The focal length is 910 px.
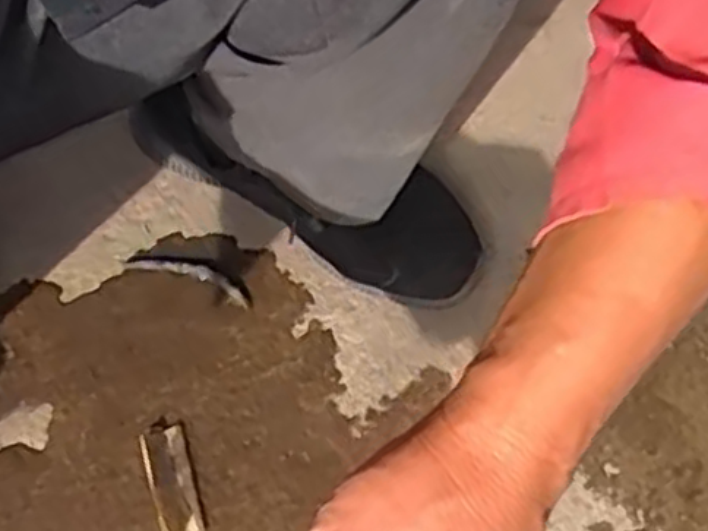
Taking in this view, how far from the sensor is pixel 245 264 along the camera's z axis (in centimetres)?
64.5

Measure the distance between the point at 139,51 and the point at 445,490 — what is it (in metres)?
0.265

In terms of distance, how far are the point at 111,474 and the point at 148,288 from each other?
128 mm

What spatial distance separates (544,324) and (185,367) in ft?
1.274

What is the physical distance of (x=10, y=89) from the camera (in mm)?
440

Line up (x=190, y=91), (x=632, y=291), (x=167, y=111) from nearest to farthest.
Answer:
(x=632, y=291), (x=190, y=91), (x=167, y=111)

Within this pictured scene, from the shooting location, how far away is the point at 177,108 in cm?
60.3

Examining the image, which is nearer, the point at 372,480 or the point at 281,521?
the point at 372,480

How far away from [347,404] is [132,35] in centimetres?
29.4

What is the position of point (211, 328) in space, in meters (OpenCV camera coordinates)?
(-0.097, 0.043, 0.621)

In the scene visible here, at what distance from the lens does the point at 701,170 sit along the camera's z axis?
246mm

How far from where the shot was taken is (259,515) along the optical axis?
22.56 inches

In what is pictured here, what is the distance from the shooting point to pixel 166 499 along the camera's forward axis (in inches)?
22.35

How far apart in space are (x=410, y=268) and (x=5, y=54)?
0.962ft

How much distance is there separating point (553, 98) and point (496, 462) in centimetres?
56.1

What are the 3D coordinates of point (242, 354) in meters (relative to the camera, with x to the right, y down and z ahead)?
(-0.075, 0.060, 0.615)

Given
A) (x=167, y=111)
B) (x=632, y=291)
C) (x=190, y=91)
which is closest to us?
(x=632, y=291)

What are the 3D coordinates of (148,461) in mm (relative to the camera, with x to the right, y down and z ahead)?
(-130, 124, 580)

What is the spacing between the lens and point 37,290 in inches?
24.72

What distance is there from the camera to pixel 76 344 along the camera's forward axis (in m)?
0.611

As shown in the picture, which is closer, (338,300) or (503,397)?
(503,397)

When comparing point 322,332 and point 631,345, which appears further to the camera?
point 322,332

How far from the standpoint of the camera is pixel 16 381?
599 mm
